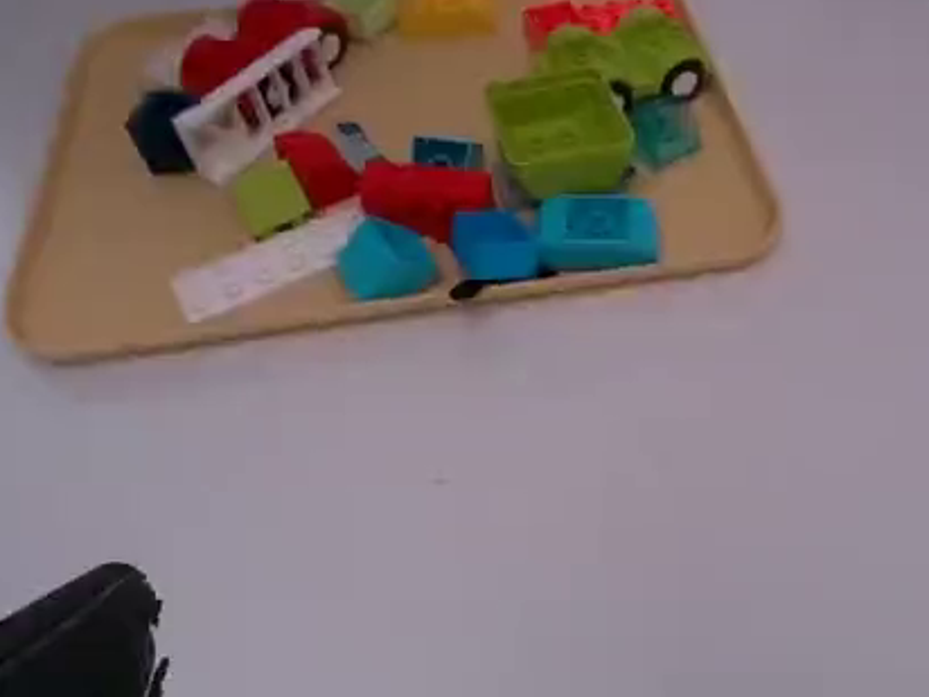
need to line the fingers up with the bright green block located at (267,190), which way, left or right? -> left
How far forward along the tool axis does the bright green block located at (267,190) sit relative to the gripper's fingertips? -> 34.7cm
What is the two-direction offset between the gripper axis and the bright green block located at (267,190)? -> 15.5cm left and 7.7cm down
